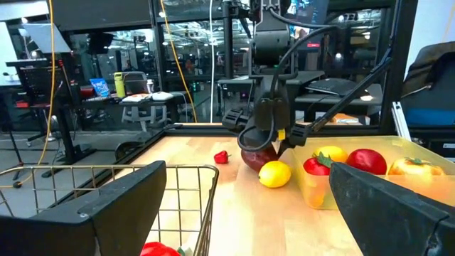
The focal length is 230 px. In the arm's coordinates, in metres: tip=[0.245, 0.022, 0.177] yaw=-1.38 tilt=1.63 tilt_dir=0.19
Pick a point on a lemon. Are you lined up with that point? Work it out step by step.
Lemon: pixel (275, 174)
Where the gripper would land if lowered straight down: below the picture
Error right in the picture ~ 0.069 m
Error up in the picture ~ 0.305 m
Picture right, in the arm's axes = (cos(yaw), sin(yaw)) = (cos(-1.38), sin(-1.38)) = (0.190, -0.982)
Picture up, in the arm's axes = (-sin(yaw), cos(yaw)) = (0.982, 0.190)
Move = error right * picture right + error up * picture up = 0.069 * (0.190, -0.982) + 0.305 * (0.982, 0.190) = (0.313, -0.010) m
Target = tip + move = (0.245, 0.022) + (0.313, -0.010) = (0.558, 0.012) m
Distance to move = sqrt(0.313**2 + (-0.010)**2) = 0.313 m
Lined up (within 0.02 m)? 0.313 >= 0.02, so no
